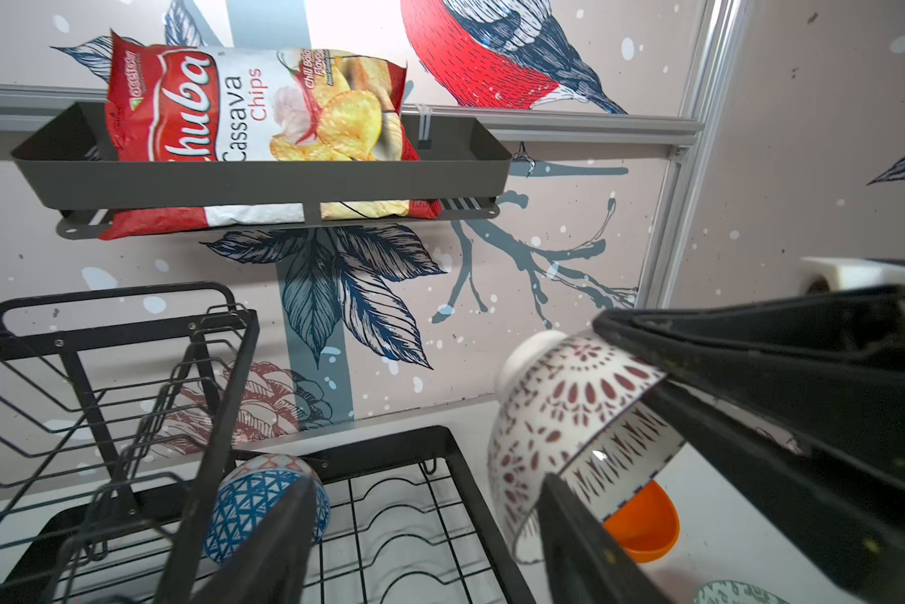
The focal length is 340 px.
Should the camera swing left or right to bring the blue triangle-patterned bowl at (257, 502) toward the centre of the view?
left
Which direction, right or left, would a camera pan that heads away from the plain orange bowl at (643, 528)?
left
